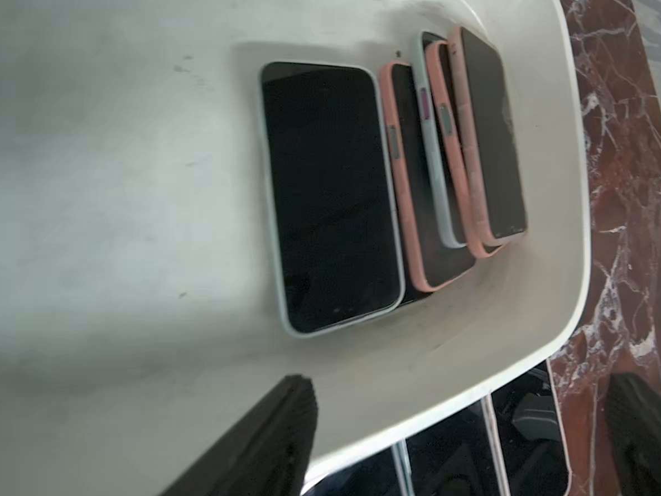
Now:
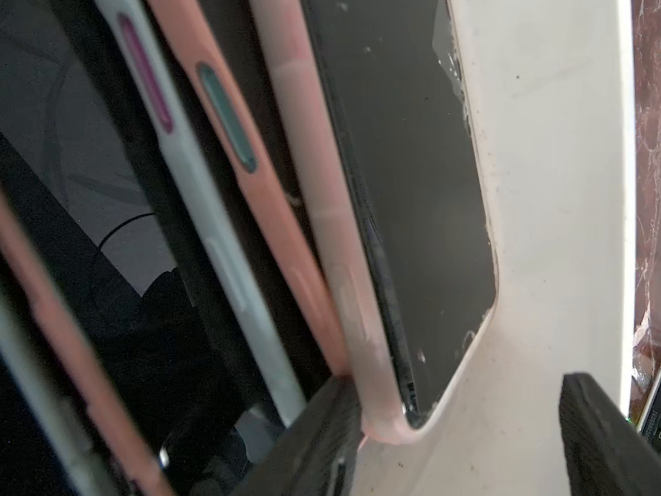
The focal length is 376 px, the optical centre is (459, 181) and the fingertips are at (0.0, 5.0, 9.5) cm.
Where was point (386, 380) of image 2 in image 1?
[483, 207]
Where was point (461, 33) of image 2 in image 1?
[511, 110]
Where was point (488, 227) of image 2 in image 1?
[522, 193]
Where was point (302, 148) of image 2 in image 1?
[464, 129]
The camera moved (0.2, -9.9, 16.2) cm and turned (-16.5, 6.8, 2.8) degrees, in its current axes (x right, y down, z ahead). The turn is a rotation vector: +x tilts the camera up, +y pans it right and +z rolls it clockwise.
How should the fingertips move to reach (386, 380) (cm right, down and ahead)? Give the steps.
In image 1: (483, 207)
Lens distortion: small
Without the rotation = (483, 207) rotated by (16.5, -6.8, -2.8) degrees = (437, 97)
Parallax in y = 97 − 380 = -283 px
Pixels from centre = 97 − 181 = -84 px
Depth = (focal length × move down − pixels from centre × move ahead) / parallax = (376 × (-9.9) − (-84) × 16.2) / (-283) = (-3722.4 − (-1360.8)) / (-283) = -2361.6 / (-283) = 8.3 cm
Right of the camera ≈ -1.6 cm
Down from the camera ≈ 4.1 cm
Offset = (right, down, depth) − fingertips = (-1.6, 4.1, 8.3) − (0.0, 5.0, 9.5) = (-1.6, -0.9, -1.2) cm
Between the fingers? maybe
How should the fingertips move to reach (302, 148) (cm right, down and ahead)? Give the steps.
In image 1: (464, 129)
Lens distortion: small, but non-square pixels can throw off triangulation
Depth ≈ 7.8 cm
Right of the camera = (x − centre x) × depth / focal length = (302 − 459) × 7.8 / 376 = -3.3 cm
Down from the camera = (y − centre y) × depth / focal length = (148 − 181) × 7.8 / 376 = -0.7 cm
Offset = (right, down, depth) − fingertips = (-3.3, -0.7, 7.8) − (0.0, 5.0, 9.5) = (-3.3, -5.7, -1.7) cm
Between the fingers? no
